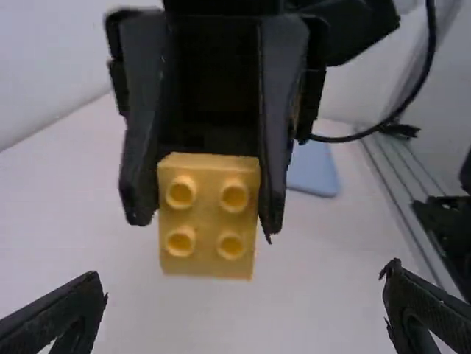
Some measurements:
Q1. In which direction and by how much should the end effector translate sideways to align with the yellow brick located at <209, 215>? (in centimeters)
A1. Left 1.0 centimeters.

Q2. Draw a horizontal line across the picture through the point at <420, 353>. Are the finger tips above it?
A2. Yes.

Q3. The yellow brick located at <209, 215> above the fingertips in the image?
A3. Yes.

